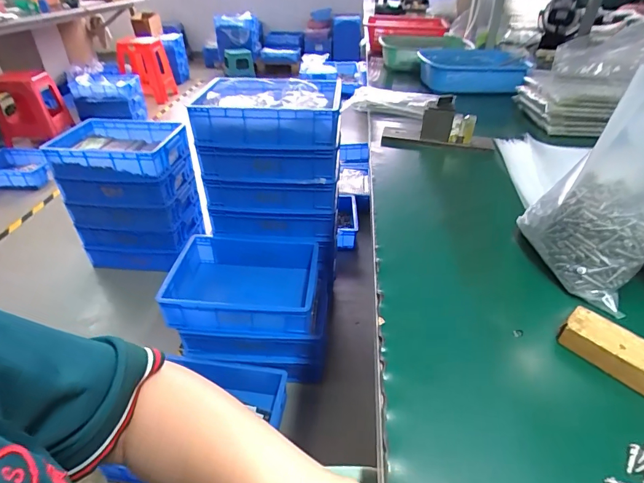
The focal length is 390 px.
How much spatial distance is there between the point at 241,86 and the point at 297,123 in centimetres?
36.1

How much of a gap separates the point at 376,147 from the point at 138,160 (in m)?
0.91

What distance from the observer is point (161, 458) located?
0.26 m

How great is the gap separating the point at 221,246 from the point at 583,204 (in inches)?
41.34

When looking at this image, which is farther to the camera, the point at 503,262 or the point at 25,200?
the point at 25,200

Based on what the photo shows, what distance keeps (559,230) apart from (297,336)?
77.0 centimetres

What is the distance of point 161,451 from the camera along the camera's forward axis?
0.853 ft

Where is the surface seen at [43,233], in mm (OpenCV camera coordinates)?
(-1371, -41, 1936)

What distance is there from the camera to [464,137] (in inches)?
28.62

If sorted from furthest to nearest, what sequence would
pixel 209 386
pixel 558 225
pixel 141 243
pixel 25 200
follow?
1. pixel 25 200
2. pixel 141 243
3. pixel 558 225
4. pixel 209 386

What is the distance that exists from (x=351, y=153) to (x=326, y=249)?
125.3 centimetres

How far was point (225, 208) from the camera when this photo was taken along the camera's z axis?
1211mm

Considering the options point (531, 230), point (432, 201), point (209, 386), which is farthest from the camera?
point (432, 201)

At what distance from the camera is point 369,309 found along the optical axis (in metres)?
1.36

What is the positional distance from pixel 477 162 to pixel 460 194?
0.433 feet

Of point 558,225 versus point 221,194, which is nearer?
point 558,225

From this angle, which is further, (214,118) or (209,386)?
(214,118)

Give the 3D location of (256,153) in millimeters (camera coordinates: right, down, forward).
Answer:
(-182, -246, 1095)

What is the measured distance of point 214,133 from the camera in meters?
1.07

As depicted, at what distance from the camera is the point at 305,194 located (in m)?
1.16

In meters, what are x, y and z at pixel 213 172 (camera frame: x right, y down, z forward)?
(-0.320, -0.204, 1.157)

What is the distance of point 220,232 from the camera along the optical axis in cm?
125.7

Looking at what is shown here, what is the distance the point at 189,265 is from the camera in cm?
119.6
